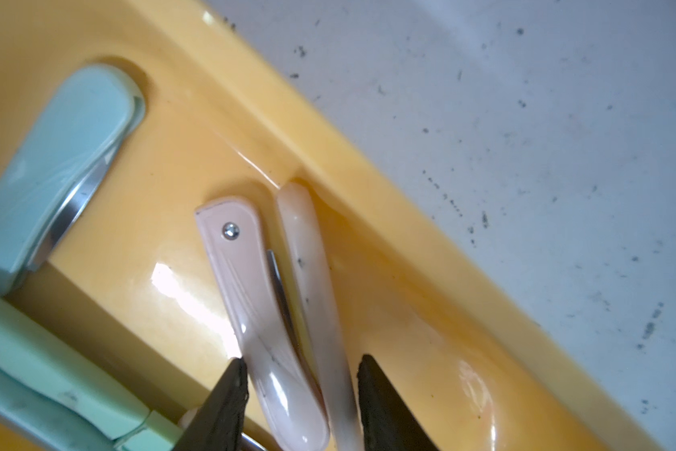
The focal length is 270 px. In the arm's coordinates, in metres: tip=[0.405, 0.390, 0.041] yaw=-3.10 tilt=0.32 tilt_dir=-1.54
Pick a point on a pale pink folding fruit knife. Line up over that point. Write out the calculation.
Pale pink folding fruit knife: pixel (250, 284)
Where the gripper would land: (300, 375)
Offset right in the picture: about -0.018 m
Offset up in the picture: about 0.031 m
Picture right, in the arm's axes = (cos(yaw), sin(yaw)) = (cos(-3.10), sin(-3.10)) = (-0.999, -0.042)
Picture up, in the arm's axes = (-sin(yaw), cos(yaw)) = (0.042, -0.999)
Move = offset right * picture right + offset up * picture up = -0.018 * (-0.999, -0.042) + 0.031 * (0.042, -0.999) = (0.019, -0.030) m
Goal = tip + move = (0.405, 0.390) + (0.019, -0.030) = (0.424, 0.360) m
Length of the move = sqrt(0.019^2 + (-0.030)^2) = 0.036 m
Lined up before moving (within 0.02 m)? 0.036 >= 0.02, so no
